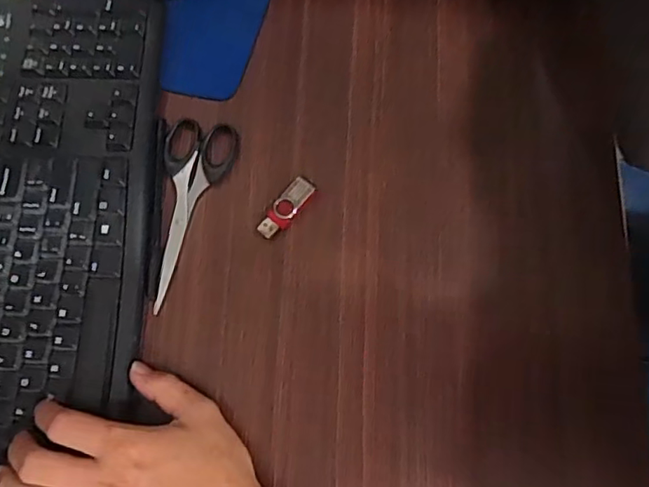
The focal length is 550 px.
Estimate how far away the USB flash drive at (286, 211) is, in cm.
40.8
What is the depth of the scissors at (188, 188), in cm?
41.9
